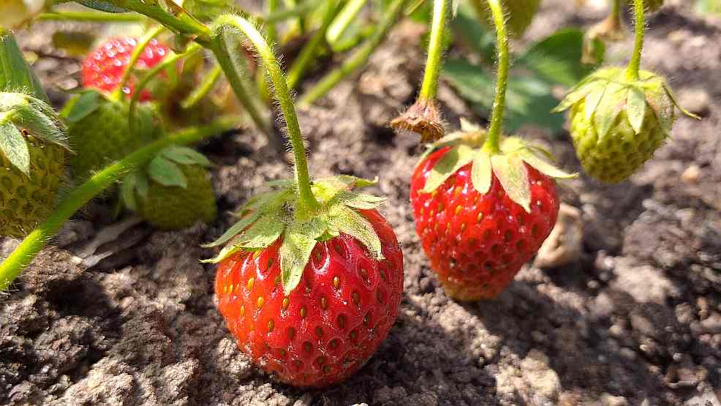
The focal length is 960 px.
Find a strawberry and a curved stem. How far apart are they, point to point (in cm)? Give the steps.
Strawberry: at (311, 282), depth ~ 15.2 cm
Curved stem: at (282, 100), depth ~ 15.4 cm
Gap across the image ~ 2.9 cm
Depth gap = 15.4 - 15.2 = 0.2 cm
Total distance = sqrt(gap across the image**2 + depth gap**2) = sqrt(2.9**2 + 0.2**2) = 2.9 cm
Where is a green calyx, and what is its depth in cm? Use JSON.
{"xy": [301, 225], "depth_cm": 15.5}
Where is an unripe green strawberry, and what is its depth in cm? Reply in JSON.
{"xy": [618, 121], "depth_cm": 17.5}
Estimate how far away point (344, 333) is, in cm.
15.5
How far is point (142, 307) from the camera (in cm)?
17.5
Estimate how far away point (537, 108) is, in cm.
23.7
